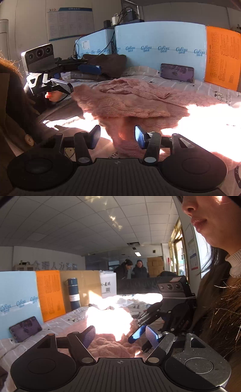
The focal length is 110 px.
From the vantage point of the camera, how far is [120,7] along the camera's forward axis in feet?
8.88

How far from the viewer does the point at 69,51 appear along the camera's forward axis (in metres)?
2.14

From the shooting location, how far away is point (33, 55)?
0.20 m

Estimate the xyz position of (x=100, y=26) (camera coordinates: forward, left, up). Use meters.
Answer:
(2.488, 0.424, 1.955)

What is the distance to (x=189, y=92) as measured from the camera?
0.987 ft

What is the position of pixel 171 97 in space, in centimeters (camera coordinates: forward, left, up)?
(27.5, -14.7, 0.7)

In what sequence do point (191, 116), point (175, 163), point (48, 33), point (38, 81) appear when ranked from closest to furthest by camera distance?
point (175, 163) < point (38, 81) < point (191, 116) < point (48, 33)

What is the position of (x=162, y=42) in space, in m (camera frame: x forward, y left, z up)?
(0.442, -0.216, 0.268)

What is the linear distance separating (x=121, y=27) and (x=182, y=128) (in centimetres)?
56.4

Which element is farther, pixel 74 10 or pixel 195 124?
pixel 74 10

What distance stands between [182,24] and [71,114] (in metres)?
0.55

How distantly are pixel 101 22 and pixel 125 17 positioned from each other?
2.51 m

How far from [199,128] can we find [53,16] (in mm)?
2715

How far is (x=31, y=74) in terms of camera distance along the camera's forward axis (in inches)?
7.45

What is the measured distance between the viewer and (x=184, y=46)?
0.40m

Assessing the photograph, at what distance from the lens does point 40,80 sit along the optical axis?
0.17 metres

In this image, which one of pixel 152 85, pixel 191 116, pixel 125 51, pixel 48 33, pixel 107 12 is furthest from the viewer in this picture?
pixel 107 12

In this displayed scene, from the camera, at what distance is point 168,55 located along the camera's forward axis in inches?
17.97

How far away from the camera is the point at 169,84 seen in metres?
0.38

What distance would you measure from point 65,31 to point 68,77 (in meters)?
2.10

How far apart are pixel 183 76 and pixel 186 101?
24.3 cm

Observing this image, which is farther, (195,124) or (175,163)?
(195,124)

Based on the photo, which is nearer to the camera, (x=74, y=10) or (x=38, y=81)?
(x=38, y=81)
